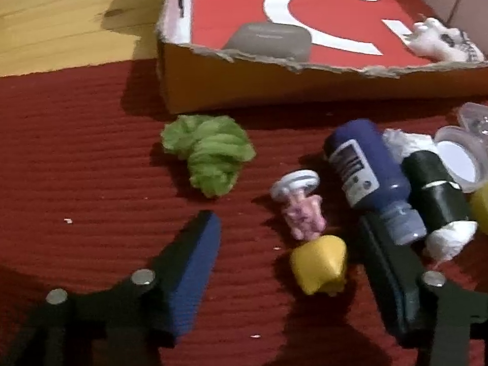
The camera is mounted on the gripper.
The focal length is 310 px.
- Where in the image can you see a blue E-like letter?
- I can't see the blue E-like letter here.
